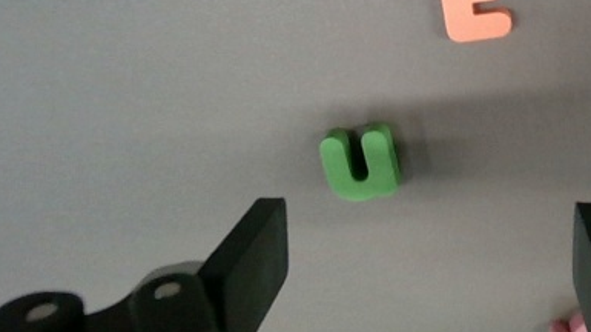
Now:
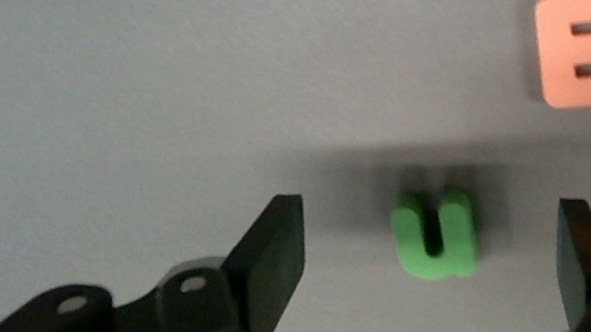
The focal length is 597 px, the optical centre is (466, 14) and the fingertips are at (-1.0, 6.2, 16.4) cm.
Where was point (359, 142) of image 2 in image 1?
[292, 86]
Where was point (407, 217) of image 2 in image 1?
[333, 145]
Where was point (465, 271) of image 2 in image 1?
[389, 192]
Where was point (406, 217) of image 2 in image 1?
[332, 146]
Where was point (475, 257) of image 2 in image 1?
[396, 179]
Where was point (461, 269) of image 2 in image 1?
[385, 191]
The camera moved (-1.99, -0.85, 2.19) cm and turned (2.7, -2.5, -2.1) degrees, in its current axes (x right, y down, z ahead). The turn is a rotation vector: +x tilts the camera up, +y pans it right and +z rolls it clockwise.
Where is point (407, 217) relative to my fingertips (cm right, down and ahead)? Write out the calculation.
In image 1: (333, 145)
Lens distortion: small
Without the rotation = (333, 145) rotated by (-2.7, 2.5, 2.1) degrees = (354, 169)
Shift in x = 354 − 407 = -53 px
Pixels from centre = 354 − 466 = -112 px
Depth = (focal length × move right − pixels from centre × move ahead) / shift = (597 × (-1.99) − (-112) × 2.19) / (-53) = (-1188.03 − (-245.28)) / (-53) = -942.75 / (-53) = 17.8 cm
Right of the camera = (x − centre x) × depth / focal length = (407 − 466) × 17.8 / 597 = -1.8 cm
Down from the camera = (y − centre y) × depth / focal length = (217 − 14) × 17.8 / 597 = 6.1 cm
From the fingertips = (right, down, depth) − fingertips = (-1.8, 6.1, 17.8) − (-1.0, 6.2, 16.4) = (-0.8, -0.1, 1.4) cm
Between the fingers? maybe
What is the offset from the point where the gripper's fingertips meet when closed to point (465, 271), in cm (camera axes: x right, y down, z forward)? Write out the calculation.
In image 1: (389, 192)
Lens distortion: small
Without the rotation = (389, 192) rotated by (-2.7, 2.5, 2.1) degrees = (407, 220)
Shift in x = 407 − 465 = -58 px
Pixels from centre = 407 − 466 = -59 px
Depth = (focal length × move right − pixels from centre × move ahead) / shift = (597 × (-1.99) − (-59) × 2.19) / (-58) = (-1188.03 − (-129.21)) / (-58) = -1058.82 / (-58) = 18.3 cm
Right of the camera = (x − centre x) × depth / focal length = (465 − 466) × 18.3 / 597 = 0.0 cm
Down from the camera = (y − centre y) × depth / focal length = (271 − 14) × 18.3 / 597 = 7.9 cm
From the fingertips = (right, down, depth) − fingertips = (0.0, 7.9, 18.3) − (-1.0, 6.2, 16.4) = (1.0, 1.7, 1.9) cm
Between the fingers? no
